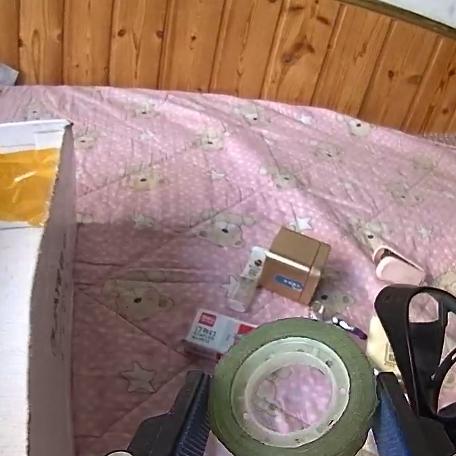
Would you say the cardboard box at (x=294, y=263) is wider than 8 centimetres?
No.

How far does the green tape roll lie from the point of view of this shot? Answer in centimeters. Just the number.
10.2

